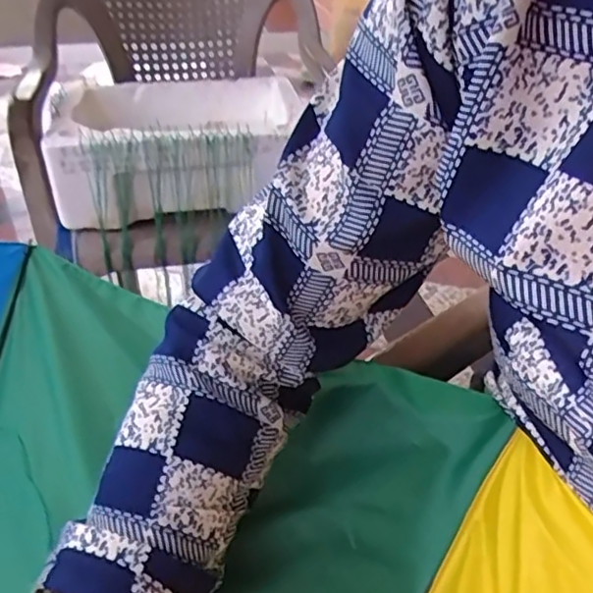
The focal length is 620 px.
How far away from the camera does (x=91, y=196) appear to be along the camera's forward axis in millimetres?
872

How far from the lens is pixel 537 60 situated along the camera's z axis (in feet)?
0.680

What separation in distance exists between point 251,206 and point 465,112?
0.432 feet

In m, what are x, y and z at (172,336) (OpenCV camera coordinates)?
(-0.063, 0.020, 0.312)

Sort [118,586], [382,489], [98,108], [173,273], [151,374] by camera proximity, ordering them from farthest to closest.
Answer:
[98,108] > [173,273] > [382,489] > [151,374] > [118,586]

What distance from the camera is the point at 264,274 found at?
29.5 centimetres

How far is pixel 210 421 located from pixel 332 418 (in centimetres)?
10.3

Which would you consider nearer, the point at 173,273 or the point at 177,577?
the point at 177,577

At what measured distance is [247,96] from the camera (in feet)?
3.543

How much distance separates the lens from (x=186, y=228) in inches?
35.77

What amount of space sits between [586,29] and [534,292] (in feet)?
0.277

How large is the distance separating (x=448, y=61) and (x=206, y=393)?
0.581 ft

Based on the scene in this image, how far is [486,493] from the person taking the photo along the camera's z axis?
1.043ft

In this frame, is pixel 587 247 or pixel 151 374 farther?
pixel 151 374

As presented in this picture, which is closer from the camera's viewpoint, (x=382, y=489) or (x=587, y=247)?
(x=587, y=247)

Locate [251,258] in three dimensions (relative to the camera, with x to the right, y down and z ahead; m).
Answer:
(-0.022, -0.019, 0.305)

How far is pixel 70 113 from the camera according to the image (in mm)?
981

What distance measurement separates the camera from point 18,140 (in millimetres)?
854

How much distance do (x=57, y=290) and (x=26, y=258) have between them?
0.046 metres

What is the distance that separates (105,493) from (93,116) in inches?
33.97

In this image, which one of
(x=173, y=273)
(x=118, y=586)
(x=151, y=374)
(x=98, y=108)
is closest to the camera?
(x=118, y=586)

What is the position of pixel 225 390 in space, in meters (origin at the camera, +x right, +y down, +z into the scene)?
(-0.035, 0.046, 0.302)

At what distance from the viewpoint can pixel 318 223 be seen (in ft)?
0.899
